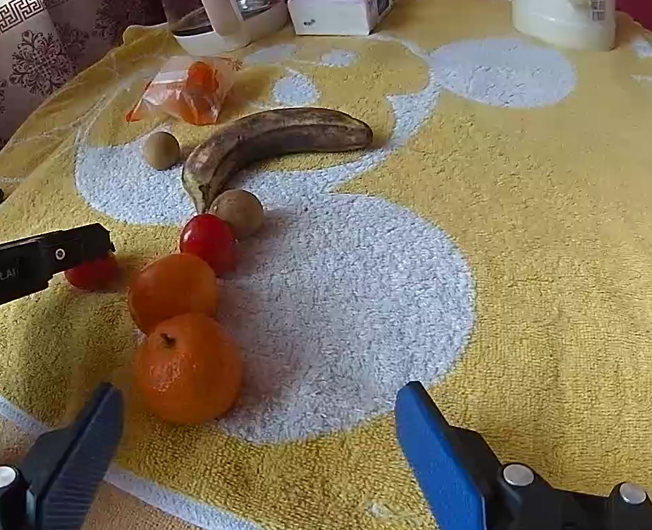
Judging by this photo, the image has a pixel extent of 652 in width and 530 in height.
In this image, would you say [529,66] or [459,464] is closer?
[459,464]

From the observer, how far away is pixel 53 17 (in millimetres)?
640

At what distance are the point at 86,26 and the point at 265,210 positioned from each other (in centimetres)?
80.9

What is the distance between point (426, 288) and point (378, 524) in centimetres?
9.9

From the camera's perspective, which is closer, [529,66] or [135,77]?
[529,66]

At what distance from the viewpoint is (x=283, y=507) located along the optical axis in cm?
12.4

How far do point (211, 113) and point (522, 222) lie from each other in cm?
24.2

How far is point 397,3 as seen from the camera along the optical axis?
477 mm

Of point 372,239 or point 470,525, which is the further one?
point 372,239

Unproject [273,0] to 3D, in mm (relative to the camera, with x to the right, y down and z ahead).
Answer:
(-52, -325, 459)

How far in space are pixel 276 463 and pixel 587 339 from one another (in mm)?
130

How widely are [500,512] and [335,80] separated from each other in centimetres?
33.4

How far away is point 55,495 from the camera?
0.063 meters

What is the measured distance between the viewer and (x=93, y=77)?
1.528 feet

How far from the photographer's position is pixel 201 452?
140mm

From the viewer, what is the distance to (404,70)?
330mm

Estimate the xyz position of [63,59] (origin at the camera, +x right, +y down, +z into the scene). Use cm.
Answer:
(-47.4, -39.5, 63.7)

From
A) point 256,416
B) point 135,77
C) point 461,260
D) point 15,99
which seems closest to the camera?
point 256,416

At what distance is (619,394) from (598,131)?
7.64 inches

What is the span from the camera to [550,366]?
14.7 cm

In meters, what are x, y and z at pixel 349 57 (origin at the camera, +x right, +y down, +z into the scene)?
(0.026, -0.183, 0.354)

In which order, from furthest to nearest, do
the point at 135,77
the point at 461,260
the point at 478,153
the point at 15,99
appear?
the point at 15,99, the point at 135,77, the point at 478,153, the point at 461,260

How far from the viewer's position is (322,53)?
1.251 ft
